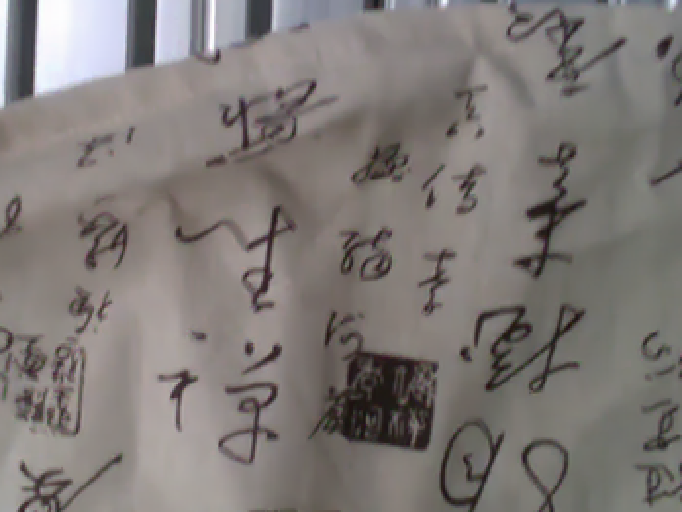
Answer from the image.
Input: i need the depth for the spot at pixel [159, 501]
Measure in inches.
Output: 11.5
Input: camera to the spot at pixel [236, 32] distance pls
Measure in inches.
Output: 12.0
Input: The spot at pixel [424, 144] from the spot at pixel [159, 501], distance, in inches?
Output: 5.9
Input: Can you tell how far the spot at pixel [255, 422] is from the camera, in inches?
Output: 11.6
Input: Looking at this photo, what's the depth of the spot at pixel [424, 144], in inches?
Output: 12.1
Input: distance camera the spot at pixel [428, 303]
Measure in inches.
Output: 12.0
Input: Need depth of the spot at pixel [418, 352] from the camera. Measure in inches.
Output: 11.9
